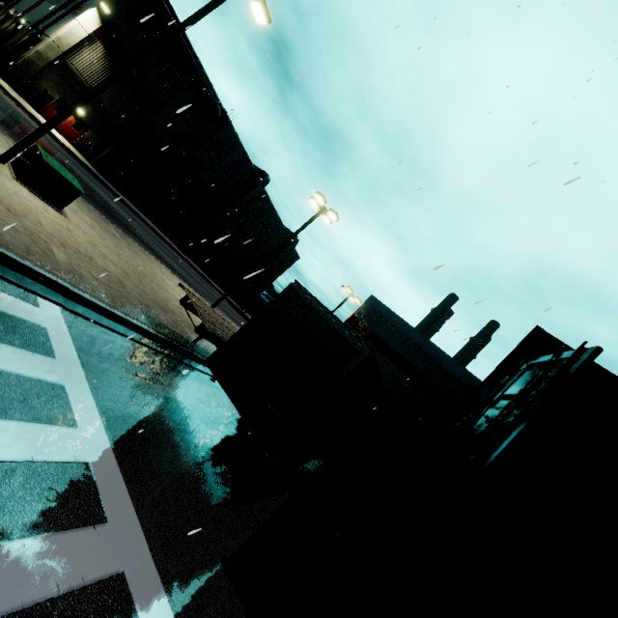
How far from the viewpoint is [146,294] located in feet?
37.4

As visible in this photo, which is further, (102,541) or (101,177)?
(101,177)

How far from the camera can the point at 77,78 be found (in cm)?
2652

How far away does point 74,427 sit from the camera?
169 inches

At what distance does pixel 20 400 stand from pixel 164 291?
11.1 metres

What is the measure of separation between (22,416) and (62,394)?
822mm

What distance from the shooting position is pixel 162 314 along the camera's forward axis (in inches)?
440

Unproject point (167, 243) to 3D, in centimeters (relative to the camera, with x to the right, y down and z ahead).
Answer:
(-1642, -757, 3588)

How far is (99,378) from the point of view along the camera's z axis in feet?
18.5

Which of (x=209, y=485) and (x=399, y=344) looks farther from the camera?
(x=399, y=344)

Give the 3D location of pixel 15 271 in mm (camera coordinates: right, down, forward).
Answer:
(-5528, -701, 5828)

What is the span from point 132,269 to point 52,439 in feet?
32.8

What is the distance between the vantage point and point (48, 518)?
3.12 metres

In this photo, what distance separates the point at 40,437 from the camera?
372 cm

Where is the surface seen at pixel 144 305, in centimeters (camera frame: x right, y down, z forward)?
(-541, -11, 1015)

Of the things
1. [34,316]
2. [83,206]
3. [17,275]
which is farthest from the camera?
[83,206]

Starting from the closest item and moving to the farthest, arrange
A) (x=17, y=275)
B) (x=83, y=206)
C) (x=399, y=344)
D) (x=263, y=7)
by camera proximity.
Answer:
(x=17, y=275) < (x=263, y=7) < (x=83, y=206) < (x=399, y=344)

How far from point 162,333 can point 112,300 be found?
1.75 m

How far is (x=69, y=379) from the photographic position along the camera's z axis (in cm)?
491

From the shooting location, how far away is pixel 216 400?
9.87 m

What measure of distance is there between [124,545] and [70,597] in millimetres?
809

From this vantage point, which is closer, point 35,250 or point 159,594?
point 159,594

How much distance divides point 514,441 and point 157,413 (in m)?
6.16
